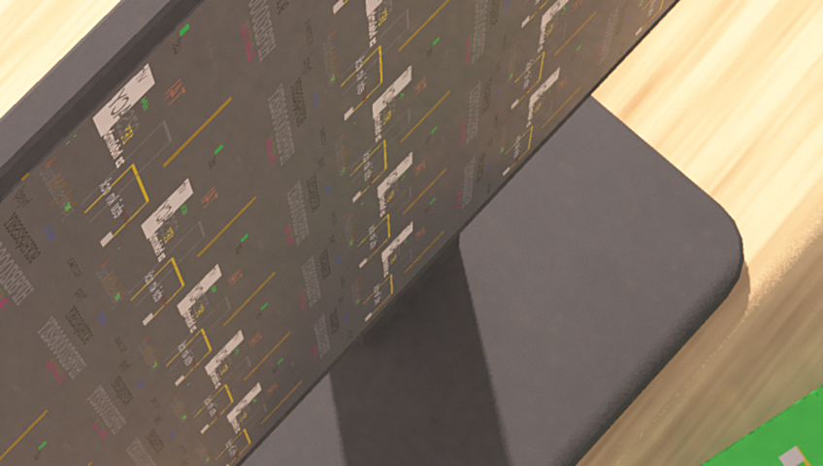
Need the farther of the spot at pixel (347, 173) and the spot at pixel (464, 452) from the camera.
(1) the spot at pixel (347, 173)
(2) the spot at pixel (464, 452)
2
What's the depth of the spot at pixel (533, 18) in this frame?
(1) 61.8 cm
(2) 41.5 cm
1
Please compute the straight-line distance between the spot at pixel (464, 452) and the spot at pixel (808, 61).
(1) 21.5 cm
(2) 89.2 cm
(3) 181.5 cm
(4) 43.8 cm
1
